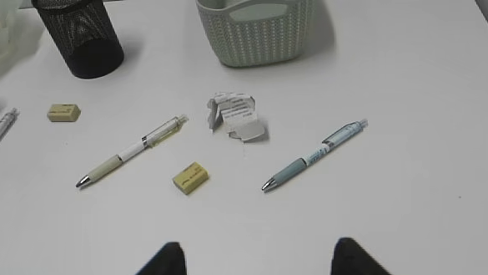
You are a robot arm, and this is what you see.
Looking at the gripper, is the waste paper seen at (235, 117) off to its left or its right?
left
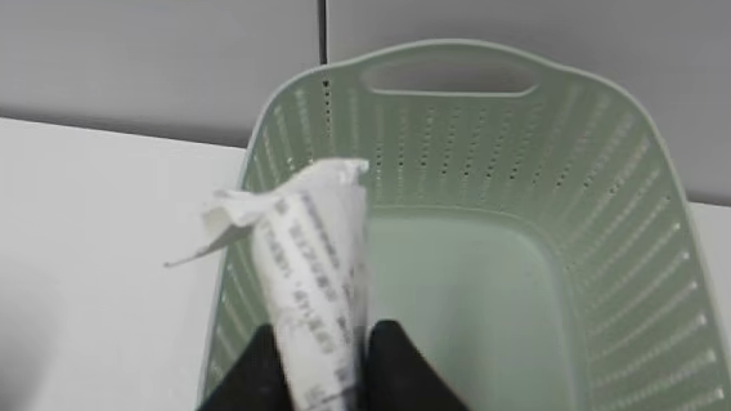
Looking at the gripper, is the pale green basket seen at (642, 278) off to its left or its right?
right
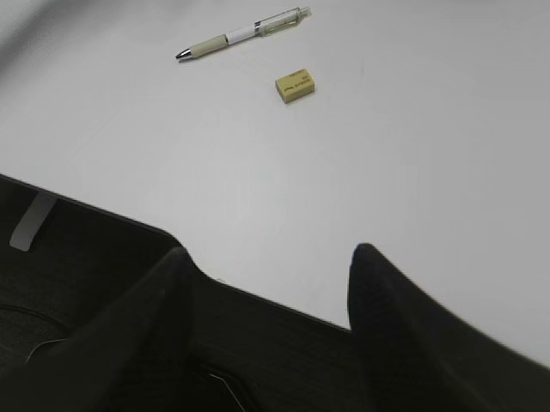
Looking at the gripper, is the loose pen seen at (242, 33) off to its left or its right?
left
